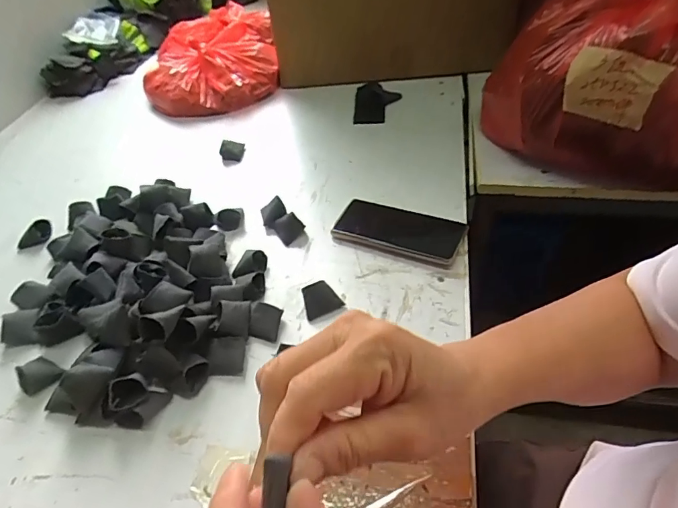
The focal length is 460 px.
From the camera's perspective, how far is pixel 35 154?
0.84 m

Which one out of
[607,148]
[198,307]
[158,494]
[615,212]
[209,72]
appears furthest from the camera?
[209,72]

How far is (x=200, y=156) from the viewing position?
765mm

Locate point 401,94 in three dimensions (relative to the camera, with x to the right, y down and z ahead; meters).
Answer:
(0.114, -0.291, 0.838)

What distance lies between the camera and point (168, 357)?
1.456 feet

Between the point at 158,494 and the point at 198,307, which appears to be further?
the point at 198,307

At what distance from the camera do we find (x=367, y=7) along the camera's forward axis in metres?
0.69

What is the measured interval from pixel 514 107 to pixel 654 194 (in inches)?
8.32

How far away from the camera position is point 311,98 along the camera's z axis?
33.51 inches

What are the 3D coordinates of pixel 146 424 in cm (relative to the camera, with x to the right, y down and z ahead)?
(-18.4, 16.3, 44.0)

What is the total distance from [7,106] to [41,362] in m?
0.94

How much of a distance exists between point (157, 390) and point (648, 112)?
1.990ft

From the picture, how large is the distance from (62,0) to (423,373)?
121.0cm

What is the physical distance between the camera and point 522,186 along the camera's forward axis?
631 mm

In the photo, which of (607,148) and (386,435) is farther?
(607,148)

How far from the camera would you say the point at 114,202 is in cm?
66.7

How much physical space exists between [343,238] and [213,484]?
1.027 ft

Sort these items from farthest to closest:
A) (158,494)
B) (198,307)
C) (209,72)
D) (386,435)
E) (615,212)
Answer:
(209,72) > (615,212) > (198,307) > (158,494) > (386,435)

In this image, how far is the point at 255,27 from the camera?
1004 mm

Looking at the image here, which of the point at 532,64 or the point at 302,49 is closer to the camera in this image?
the point at 532,64

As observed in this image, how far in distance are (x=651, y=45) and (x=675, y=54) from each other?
2.9cm

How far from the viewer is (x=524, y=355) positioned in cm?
25.9

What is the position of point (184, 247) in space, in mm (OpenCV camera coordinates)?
(-182, -8, 544)
